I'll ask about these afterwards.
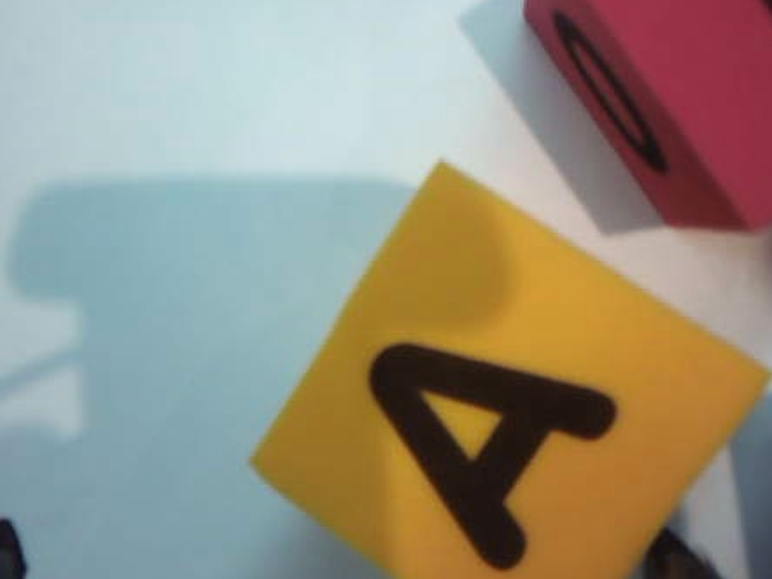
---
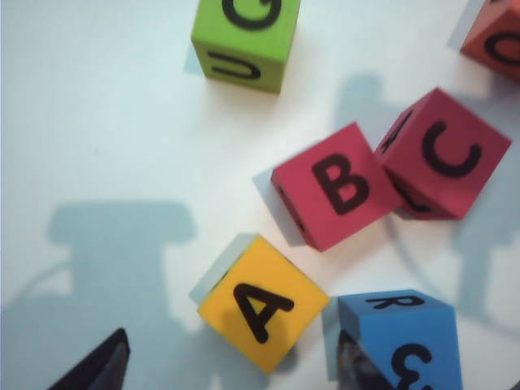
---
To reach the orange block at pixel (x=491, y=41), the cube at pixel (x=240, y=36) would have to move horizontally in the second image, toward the right.
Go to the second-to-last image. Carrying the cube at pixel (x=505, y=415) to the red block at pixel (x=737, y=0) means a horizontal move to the right in the frame.
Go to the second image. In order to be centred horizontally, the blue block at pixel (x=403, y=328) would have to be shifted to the left.
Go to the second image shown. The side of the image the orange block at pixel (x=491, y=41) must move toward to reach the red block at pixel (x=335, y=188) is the left.
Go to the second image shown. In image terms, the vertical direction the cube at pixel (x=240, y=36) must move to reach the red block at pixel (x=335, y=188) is down.
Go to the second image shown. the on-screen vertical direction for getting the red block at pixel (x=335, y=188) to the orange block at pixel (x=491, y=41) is up
